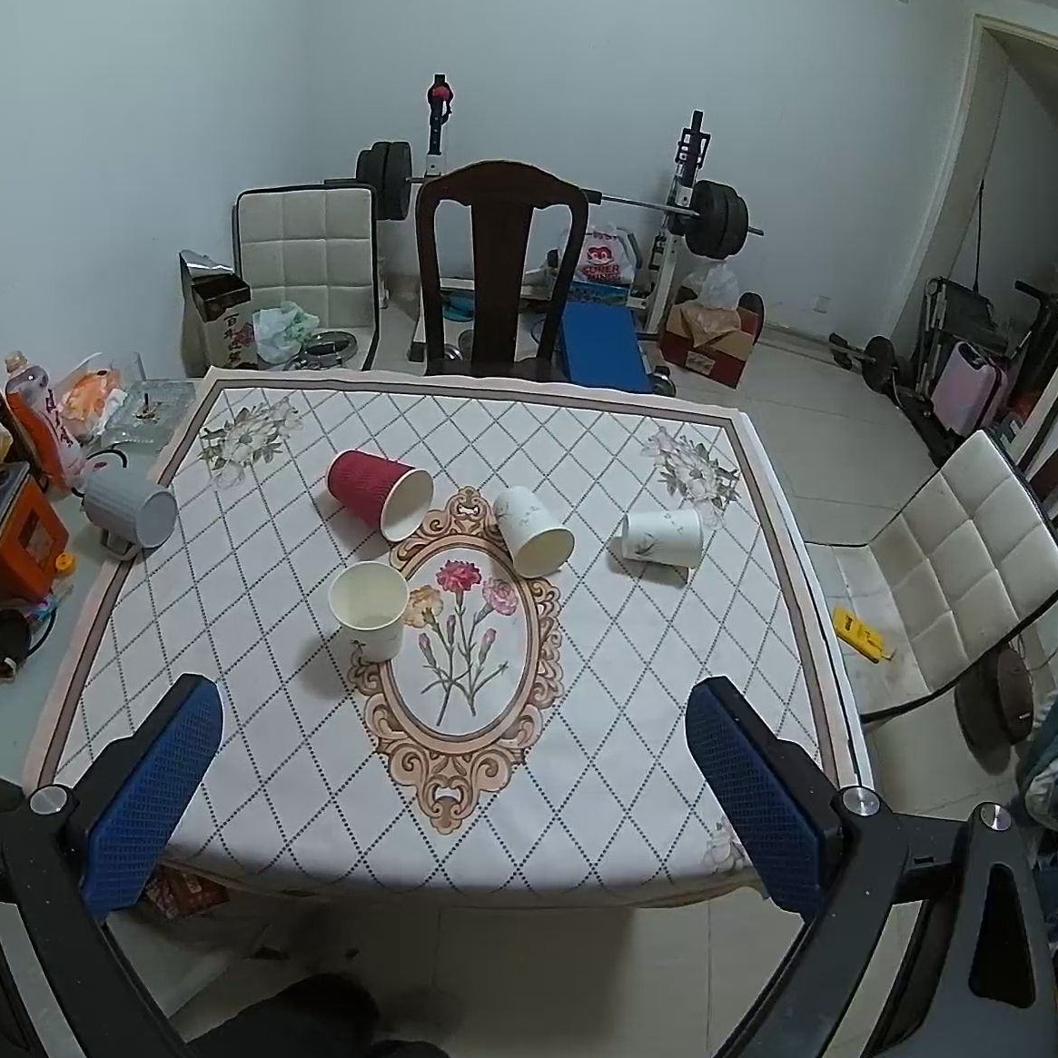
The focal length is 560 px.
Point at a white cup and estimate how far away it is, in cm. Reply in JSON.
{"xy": [532, 530], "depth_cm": 59.7}
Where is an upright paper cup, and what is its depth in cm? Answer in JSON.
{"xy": [371, 609], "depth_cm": 52.8}
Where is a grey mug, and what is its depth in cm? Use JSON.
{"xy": [131, 509], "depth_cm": 58.6}
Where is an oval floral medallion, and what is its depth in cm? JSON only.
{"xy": [458, 657], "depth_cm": 57.0}
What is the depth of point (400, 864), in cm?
42.7
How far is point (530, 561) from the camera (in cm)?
61.6
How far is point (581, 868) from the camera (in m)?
0.427
